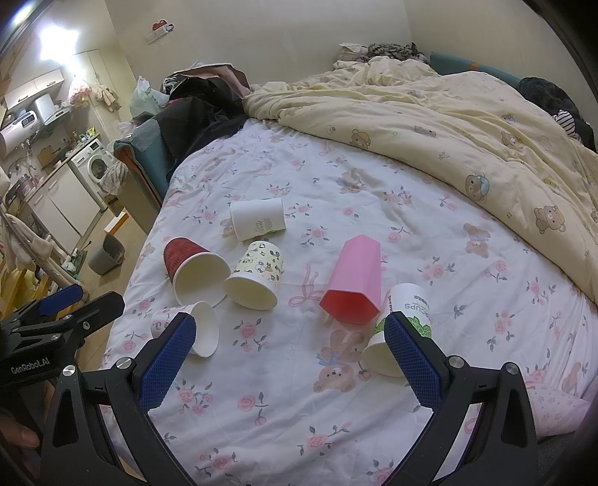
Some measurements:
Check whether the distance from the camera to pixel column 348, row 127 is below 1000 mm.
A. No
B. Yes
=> B.
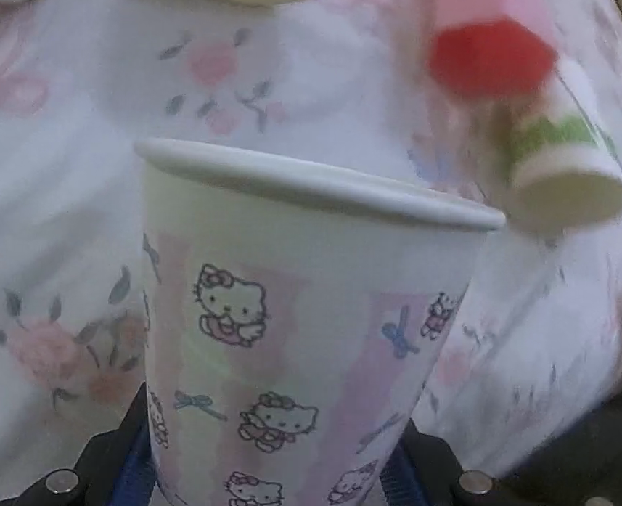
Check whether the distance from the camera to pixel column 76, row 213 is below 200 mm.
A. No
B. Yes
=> B.
